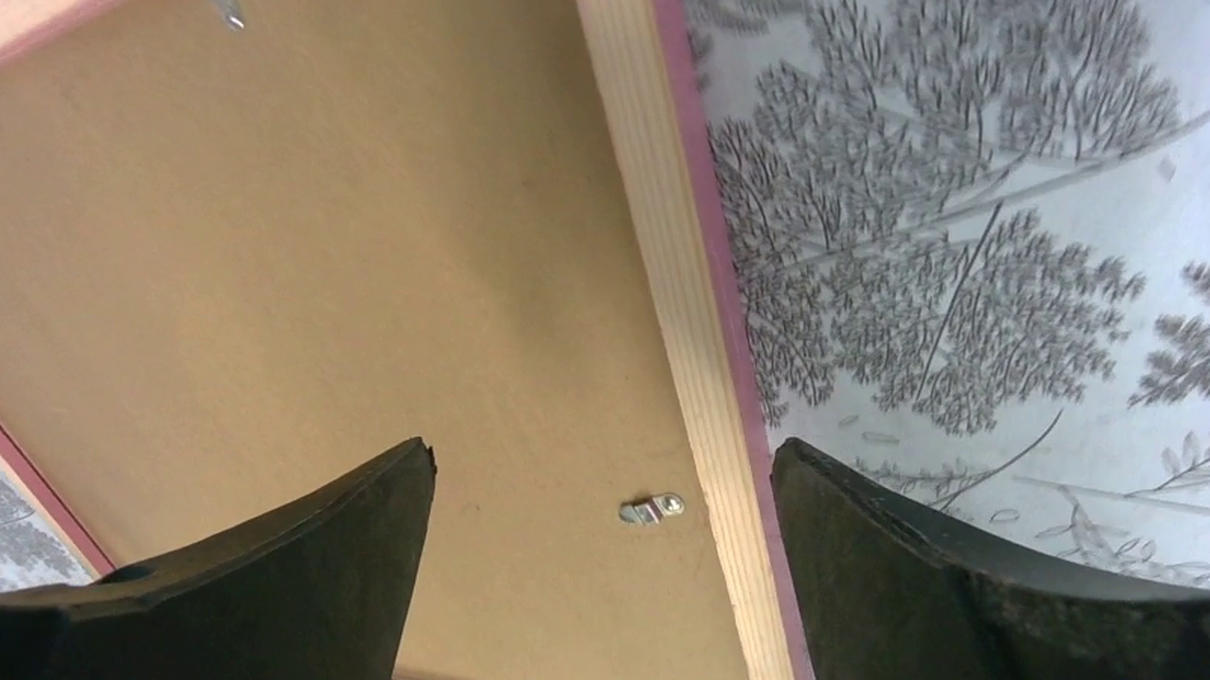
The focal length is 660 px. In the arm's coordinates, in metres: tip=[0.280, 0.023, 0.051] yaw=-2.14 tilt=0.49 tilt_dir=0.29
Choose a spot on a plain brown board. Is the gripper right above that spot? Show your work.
Plain brown board: pixel (302, 268)
Going straight down, the gripper lands at: (654, 368)
Error right in the picture ≈ -0.128 m
Error up in the picture ≈ 0.007 m
Picture right, in the arm's axes = (cos(yaw), sin(yaw)) = (cos(-2.14), sin(-2.14)) = (-0.539, -0.842)
Picture up, in the arm's axes = (-sin(yaw), cos(yaw)) = (0.842, -0.539)
Move = error right × picture right + error up × picture up = -0.128 × (-0.539, -0.842) + 0.007 × (0.842, -0.539) = (0.075, 0.104) m
Goal = tip + move = (0.280, 0.023) + (0.075, 0.104) = (0.355, 0.127) m
Length of the move = √(0.075² + 0.104²) = 0.128 m
Lined up (within 0.02 m)? 0.128 ≥ 0.02, so no
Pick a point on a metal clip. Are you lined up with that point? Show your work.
Metal clip: pixel (648, 510)
Going straight down, the gripper lands at: (654, 368)
Error right in the picture ≈ 0.000 m
Error up in the picture ≈ -0.054 m
Picture right, in the arm's axes = (cos(yaw), sin(yaw)) = (cos(-2.14), sin(-2.14)) = (-0.539, -0.842)
Picture up, in the arm's axes = (-sin(yaw), cos(yaw)) = (0.842, -0.539)
Move = error right × picture right + error up × picture up = 0.000 × (-0.539, -0.842) + (-0.054) × (0.842, -0.539) = (-0.045, 0.029) m
Goal = tip + move = (0.280, 0.023) + (-0.045, 0.029) = (0.235, 0.052) m
Length of the move = √((-0.045)² + 0.029²) = 0.054 m
Lined up (within 0.02 m)? 0.054 ≥ 0.02, so no
